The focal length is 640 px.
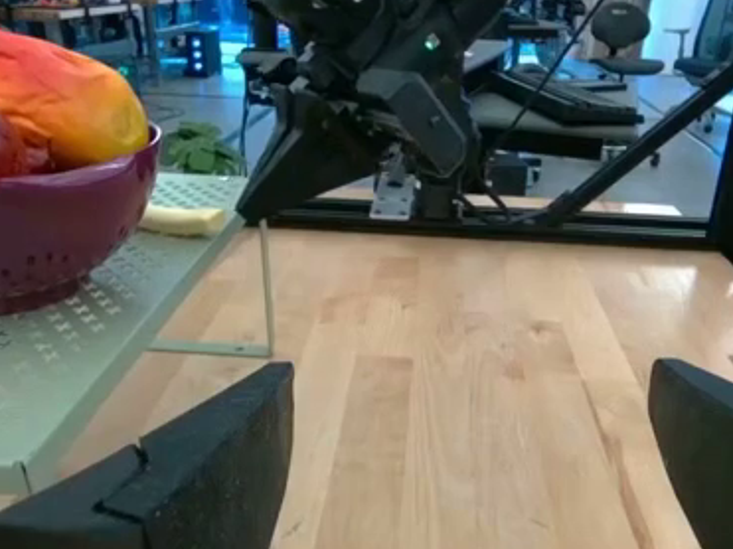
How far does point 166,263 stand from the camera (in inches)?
13.80

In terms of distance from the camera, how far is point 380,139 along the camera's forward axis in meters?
0.342

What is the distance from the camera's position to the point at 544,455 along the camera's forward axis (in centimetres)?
43.2

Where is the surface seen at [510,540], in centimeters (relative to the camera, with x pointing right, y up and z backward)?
(8.4, -15.5, -36.6)

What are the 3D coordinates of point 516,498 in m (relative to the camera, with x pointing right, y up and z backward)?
(0.095, -0.141, -0.396)

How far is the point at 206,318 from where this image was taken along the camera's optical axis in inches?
23.81

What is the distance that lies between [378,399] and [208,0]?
5.419 meters

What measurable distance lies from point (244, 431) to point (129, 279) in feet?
0.886

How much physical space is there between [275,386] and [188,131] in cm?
67.9

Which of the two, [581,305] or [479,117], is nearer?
[581,305]

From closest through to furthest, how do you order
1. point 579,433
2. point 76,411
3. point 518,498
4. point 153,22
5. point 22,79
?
point 76,411
point 22,79
point 518,498
point 579,433
point 153,22

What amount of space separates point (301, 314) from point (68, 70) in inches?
14.53

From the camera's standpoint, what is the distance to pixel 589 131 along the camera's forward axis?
111.7cm

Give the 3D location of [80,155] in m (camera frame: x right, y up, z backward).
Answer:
(-0.118, 0.050, -0.272)

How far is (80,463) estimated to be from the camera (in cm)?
43.0

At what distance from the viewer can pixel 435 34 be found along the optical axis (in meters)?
0.343

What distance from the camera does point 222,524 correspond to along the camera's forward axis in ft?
0.254

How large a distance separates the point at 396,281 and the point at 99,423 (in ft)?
1.055

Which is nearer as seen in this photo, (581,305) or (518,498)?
(518,498)

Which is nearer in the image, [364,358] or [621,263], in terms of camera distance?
[364,358]

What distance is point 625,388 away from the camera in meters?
0.505

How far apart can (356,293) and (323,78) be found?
1.109ft

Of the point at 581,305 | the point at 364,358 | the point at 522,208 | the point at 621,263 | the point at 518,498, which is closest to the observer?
the point at 518,498
